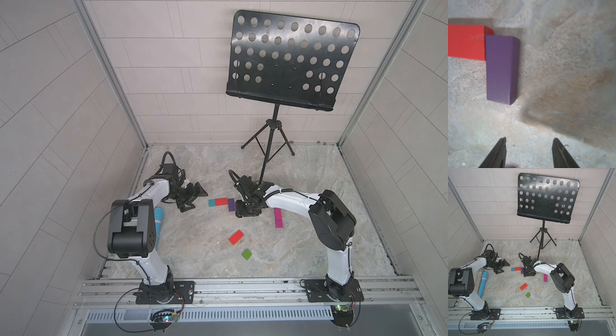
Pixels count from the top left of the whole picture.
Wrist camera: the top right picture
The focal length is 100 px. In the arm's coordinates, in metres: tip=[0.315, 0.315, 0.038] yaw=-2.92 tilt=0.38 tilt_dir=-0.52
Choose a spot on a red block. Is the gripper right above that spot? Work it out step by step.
Red block: pixel (460, 42)
Spot straight below the gripper: (534, 127)
Offset right in the image ≈ -0.075 m
Offset up in the image ≈ 0.090 m
Image right, in the arm's axes = (cos(yaw), sin(yaw)) = (cos(-2.92), sin(-2.92)) = (-0.976, -0.220)
Image up, in the arm's axes = (-sin(yaw), cos(yaw)) = (0.220, -0.976)
Move = offset right × image right + offset up × image up = -0.075 × (-0.976, -0.220) + 0.090 × (0.220, -0.976) = (0.093, -0.071) m
Goal = tip + move = (0.315, 0.315) + (0.093, -0.071) = (0.408, 0.244) m
Distance to move = √(0.093² + (-0.071)²) = 0.117 m
Lined up (within 0.02 m)? 0.117 ≥ 0.02, so no
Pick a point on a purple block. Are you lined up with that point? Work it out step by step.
Purple block: pixel (501, 69)
Spot straight below the gripper: (534, 127)
Offset right in the image ≈ -0.030 m
Offset up in the image ≈ 0.065 m
Image right, in the arm's axes = (cos(yaw), sin(yaw)) = (cos(-2.92), sin(-2.92)) = (-0.976, -0.220)
Image up, in the arm's axes = (-sin(yaw), cos(yaw)) = (0.220, -0.976)
Move = offset right × image right + offset up × image up = -0.030 × (-0.976, -0.220) + 0.065 × (0.220, -0.976) = (0.044, -0.057) m
Goal = tip + move = (0.315, 0.315) + (0.044, -0.057) = (0.359, 0.258) m
Distance to move = √(0.044² + (-0.057)²) = 0.072 m
Lined up (within 0.02 m)? 0.072 ≥ 0.02, so no
